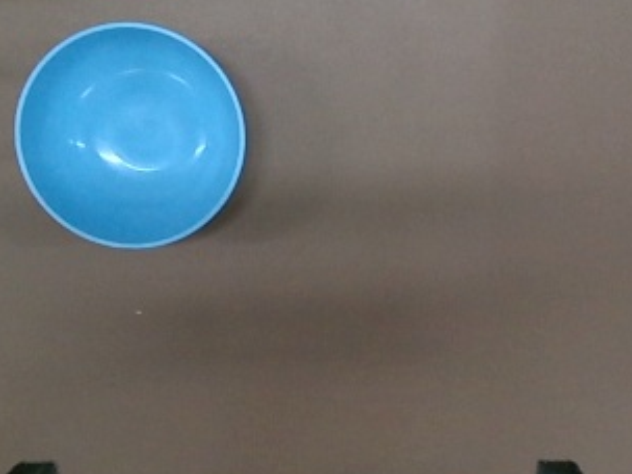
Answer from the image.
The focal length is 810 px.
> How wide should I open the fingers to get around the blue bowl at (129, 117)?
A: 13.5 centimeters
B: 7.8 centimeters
A: 13.5 centimeters
